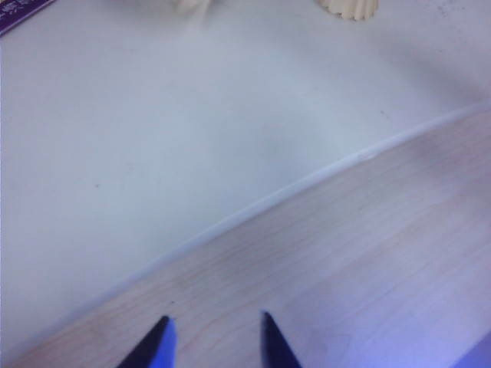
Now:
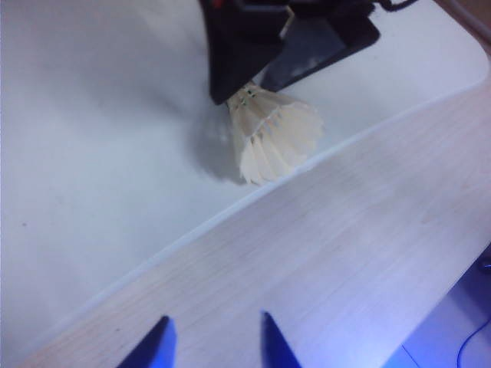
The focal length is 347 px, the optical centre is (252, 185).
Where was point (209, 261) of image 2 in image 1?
[262, 245]
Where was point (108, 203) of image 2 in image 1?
[173, 173]
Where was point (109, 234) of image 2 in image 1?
[173, 201]
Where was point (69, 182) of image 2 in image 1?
[139, 152]
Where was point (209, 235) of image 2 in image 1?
[264, 220]
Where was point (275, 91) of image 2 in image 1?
moved
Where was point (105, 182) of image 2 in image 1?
[171, 153]
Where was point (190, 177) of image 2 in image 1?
[251, 155]
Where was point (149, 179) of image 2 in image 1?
[212, 153]
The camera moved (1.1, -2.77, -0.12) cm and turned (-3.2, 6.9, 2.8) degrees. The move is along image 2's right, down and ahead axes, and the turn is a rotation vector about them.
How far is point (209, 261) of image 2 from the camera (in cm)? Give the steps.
In image 1: (262, 245)
Lens distortion: small
Corrected for the turn = (262, 245) rotated by (3.2, -6.9, -2.8) degrees = (223, 226)
Disparity in y = 226 - 261 = -35 px
Pixels from centre = 226 - 185 = 41 px
Depth = (focal length * move down - pixels from centre * move ahead) / disparity = (347 * (-2.77) - 41 * (-0.12)) / (-35) = (-961.19 - (-4.92)) / (-35) = -956.27 / (-35) = 27.3 cm
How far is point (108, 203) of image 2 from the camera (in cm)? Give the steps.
In image 1: (173, 173)
Lens distortion: small
Corrected for the turn = (173, 173) rotated by (3.2, -6.9, -2.8) degrees = (126, 158)
Disparity in y = 158 - 203 = -45 px
Pixels from centre = 158 - 185 = -27 px
Depth = (focal length * move down - pixels from centre * move ahead) / disparity = (347 * (-2.77) - (-27) * (-0.12)) / (-45) = (-961.19 - 3.24) / (-45) = -964.43 / (-45) = 21.4 cm
